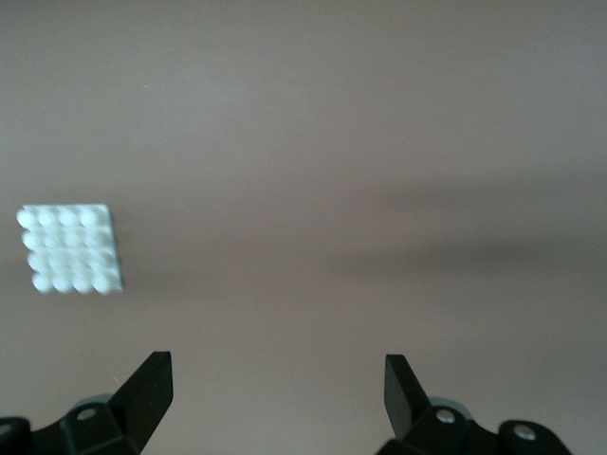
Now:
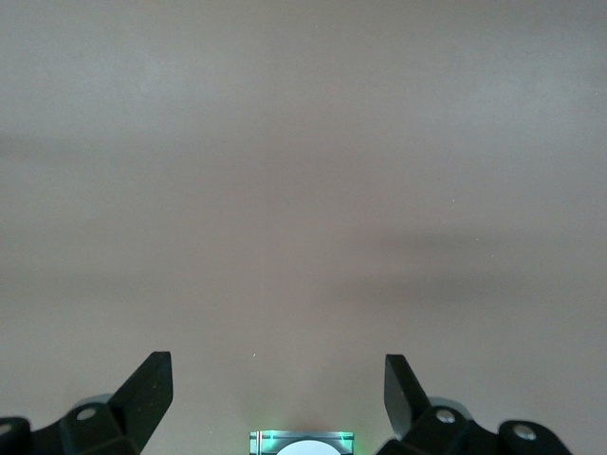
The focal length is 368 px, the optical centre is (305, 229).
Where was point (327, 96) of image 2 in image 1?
[536, 134]
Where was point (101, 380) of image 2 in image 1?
out of view
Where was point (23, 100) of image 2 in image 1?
[180, 183]
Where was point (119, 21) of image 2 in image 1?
[277, 82]
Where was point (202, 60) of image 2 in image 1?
[376, 112]
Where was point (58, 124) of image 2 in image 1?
[216, 205]
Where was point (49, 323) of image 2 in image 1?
[217, 409]
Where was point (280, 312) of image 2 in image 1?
[475, 392]
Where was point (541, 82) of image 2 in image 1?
out of view
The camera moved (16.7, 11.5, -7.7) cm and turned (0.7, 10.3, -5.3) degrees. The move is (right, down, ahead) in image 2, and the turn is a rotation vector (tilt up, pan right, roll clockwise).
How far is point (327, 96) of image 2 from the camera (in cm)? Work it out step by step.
In image 1: (536, 134)
Lens distortion: small
Without the rotation = (536, 134) rotated by (-0.7, -10.3, 5.3) degrees = (459, 164)
Shift in x = 459 − 327 = 132 px
Pixels from centre = 459 − 305 = 154 px
Depth = (focal length × move right − pixels from centre × move ahead) ÷ shift = (368 × 16.7 − 154 × (-7.7)) ÷ 132 = (6145.6 − (-1185.8)) ÷ 132 = 7331.4 ÷ 132 = 55.5 cm
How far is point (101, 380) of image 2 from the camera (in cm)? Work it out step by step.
In image 1: out of view, so can't triangulate
Estimated depth ≈ 64.3 cm
